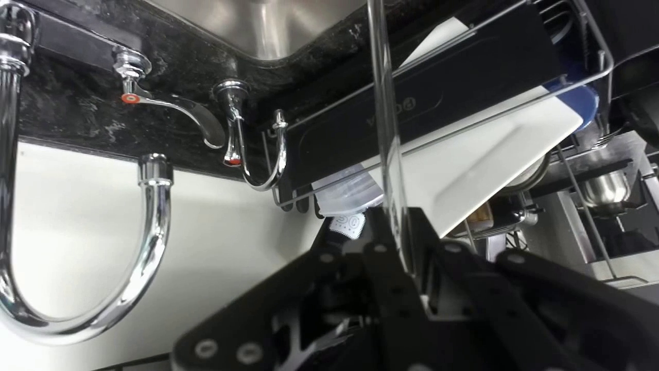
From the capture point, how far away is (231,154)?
508 millimetres

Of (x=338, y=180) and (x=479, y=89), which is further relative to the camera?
(x=338, y=180)

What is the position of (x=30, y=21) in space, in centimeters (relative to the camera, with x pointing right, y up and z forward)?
(-25.9, 14.3, 32.9)

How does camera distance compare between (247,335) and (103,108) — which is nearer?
(247,335)

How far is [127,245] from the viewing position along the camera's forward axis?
1.428ft

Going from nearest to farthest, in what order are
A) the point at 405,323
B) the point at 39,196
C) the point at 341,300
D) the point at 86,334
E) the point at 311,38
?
the point at 405,323 → the point at 341,300 → the point at 86,334 → the point at 39,196 → the point at 311,38

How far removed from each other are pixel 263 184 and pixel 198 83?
0.17m

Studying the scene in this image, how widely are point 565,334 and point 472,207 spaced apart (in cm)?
28.6

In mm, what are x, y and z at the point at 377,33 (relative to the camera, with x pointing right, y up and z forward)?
(22, 71, 174)

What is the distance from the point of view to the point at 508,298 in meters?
0.09

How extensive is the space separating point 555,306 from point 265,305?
0.269 ft

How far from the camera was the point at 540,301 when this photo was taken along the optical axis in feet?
0.37

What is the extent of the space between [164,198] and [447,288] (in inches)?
7.40

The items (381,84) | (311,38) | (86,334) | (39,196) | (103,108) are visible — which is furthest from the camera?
(311,38)

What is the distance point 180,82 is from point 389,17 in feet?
0.90

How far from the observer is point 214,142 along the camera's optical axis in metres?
0.44

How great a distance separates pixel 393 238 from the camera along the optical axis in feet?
0.45

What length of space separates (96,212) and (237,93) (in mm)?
226

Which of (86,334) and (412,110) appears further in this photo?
(412,110)

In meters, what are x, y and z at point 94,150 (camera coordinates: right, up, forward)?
(-0.257, 0.040, 0.416)

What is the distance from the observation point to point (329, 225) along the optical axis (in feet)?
1.97

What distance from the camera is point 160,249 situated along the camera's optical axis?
23.4 cm

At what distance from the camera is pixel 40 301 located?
0.35 m
